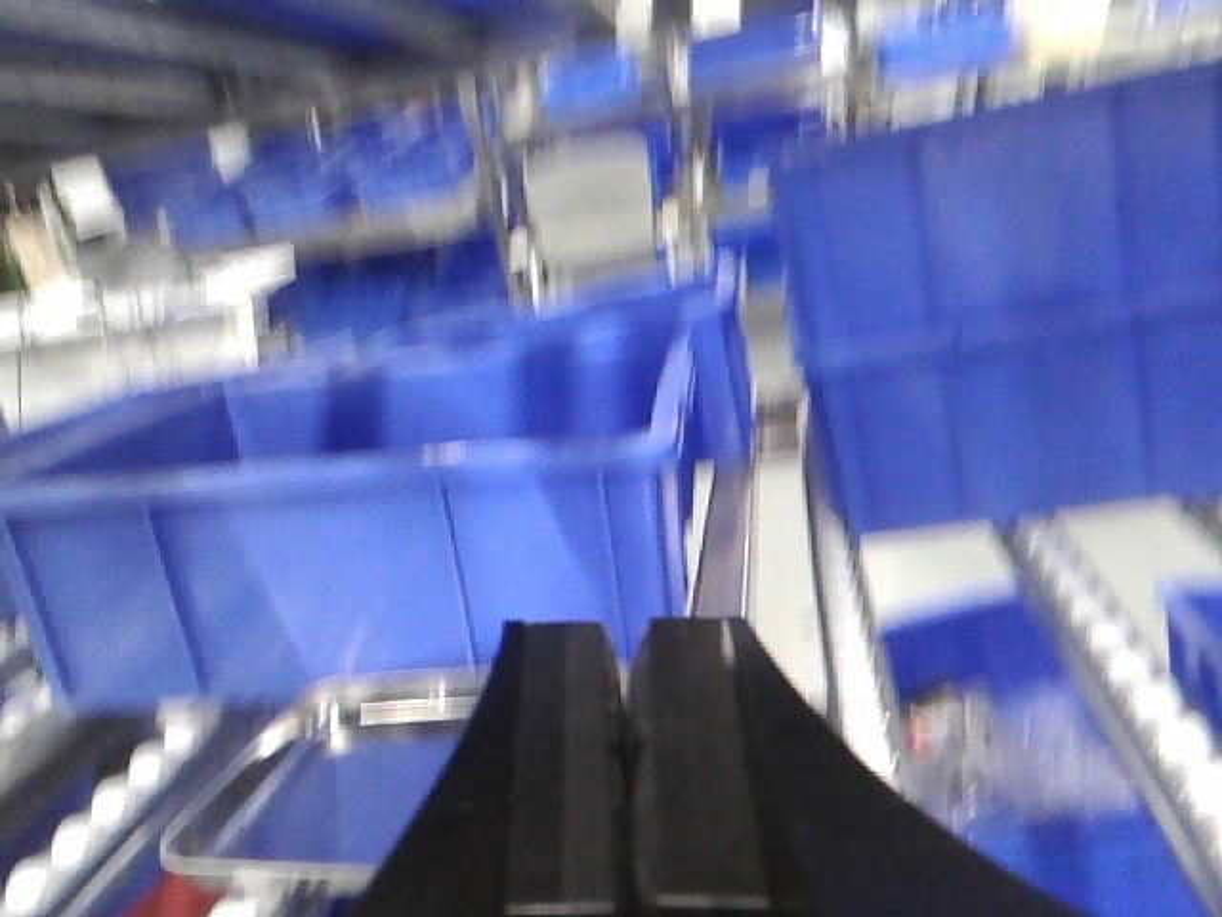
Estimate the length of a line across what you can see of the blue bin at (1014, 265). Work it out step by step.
True size ≈ 30.8 cm
Opposite edges: (994, 112), (1048, 508)
Size in the image = √((1048 - 994)² + (508 - 112)²) = 400 px
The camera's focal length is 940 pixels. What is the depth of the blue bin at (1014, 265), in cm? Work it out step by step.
Depth = focal length × true size / size in the image = 940 × 30.8 / 400 = 72.4 cm
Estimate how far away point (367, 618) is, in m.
0.619
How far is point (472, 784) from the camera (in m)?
0.089
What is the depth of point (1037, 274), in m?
0.696
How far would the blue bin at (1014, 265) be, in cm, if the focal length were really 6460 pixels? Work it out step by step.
Depth = focal length × true size / size in the image = 6460 × 30.8 / 400 = 497.4 cm
